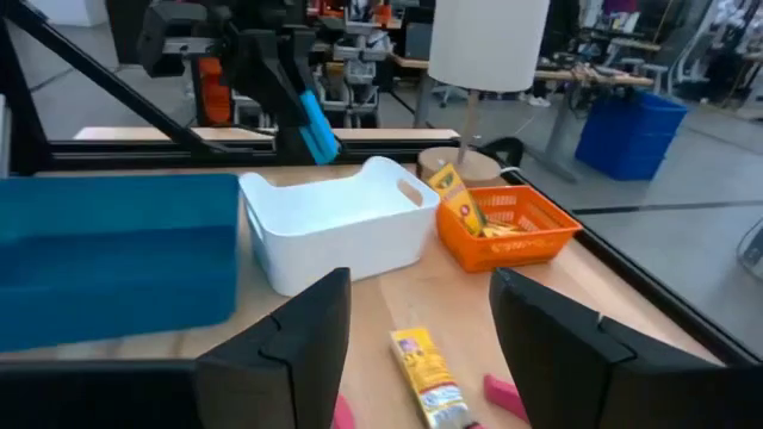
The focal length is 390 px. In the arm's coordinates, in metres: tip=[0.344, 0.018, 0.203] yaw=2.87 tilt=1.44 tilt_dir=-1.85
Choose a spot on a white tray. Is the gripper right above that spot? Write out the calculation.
White tray: at (303, 222)
Where the gripper would land: below the image
Error right in the image ≈ -0.102 m
Error up in the image ≈ 0.338 m
Image right, in the arm's axes = (cos(yaw), sin(yaw)) = (cos(2.87), sin(2.87)) = (-0.963, 0.268)
Image up, in the arm's axes = (-sin(yaw), cos(yaw)) = (-0.268, -0.963)
Move = error right * image right + error up * image up = -0.102 * (-0.963, 0.268) + 0.338 * (-0.268, -0.963) = (0.008, -0.353) m
New position = tip + move = (0.344, 0.018) + (0.008, -0.353) = (0.352, -0.335) m
Length of the move = sqrt(0.008^2 + (-0.353)^2) = 0.353 m
Lined up (within 0.02 m)? 0.353 >= 0.02, so no
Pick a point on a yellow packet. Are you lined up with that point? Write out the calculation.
Yellow packet: at (446, 182)
Where the gripper would land: below the image
Error right in the image ≈ 0.074 m
Error up in the image ≈ 0.356 m
Image right, in the arm's axes = (cos(yaw), sin(yaw)) = (cos(2.87), sin(2.87)) = (-0.963, 0.268)
Image up, in the arm's axes = (-sin(yaw), cos(yaw)) = (-0.268, -0.963)
Move = error right * image right + error up * image up = 0.074 * (-0.963, 0.268) + 0.356 * (-0.268, -0.963) = (-0.167, -0.323) m
New position = tip + move = (0.344, 0.018) + (-0.167, -0.323) = (0.177, -0.305) m
Length of the move = sqrt((-0.167)^2 + (-0.323)^2) = 0.364 m
Lined up (within 0.02 m)? 0.364 >= 0.02, so no
